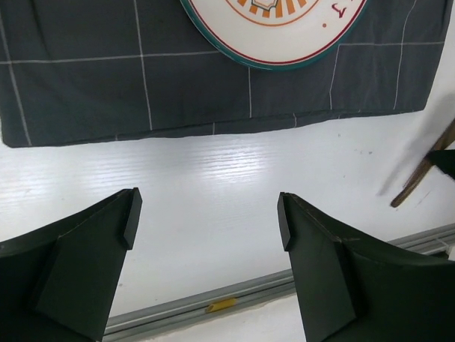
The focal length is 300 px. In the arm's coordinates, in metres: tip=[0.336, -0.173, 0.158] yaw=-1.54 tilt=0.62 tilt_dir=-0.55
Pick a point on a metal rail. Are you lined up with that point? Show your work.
Metal rail: at (204, 304)
Where the gripper would land if lowered vertically: (159, 131)
Offset right in the image ≈ 0.045 m
Offset up in the image ≈ -0.245 m
Image right, in the arm's axes = (cos(yaw), sin(yaw)) = (cos(-1.54), sin(-1.54)) = (0.031, -1.000)
Image up, in the arm's axes = (-sin(yaw), cos(yaw)) = (1.000, 0.031)
Move = offset right × image right + offset up × image up = 0.045 × (0.031, -1.000) + (-0.245) × (1.000, 0.031) = (-0.244, -0.053) m
New position = tip + move = (0.336, -0.173) + (-0.244, -0.053) = (0.092, -0.226) m
Distance to move = √((-0.244)² + (-0.053)²) = 0.250 m
Lined up (within 0.02 m)? 0.250 ≥ 0.02, so no
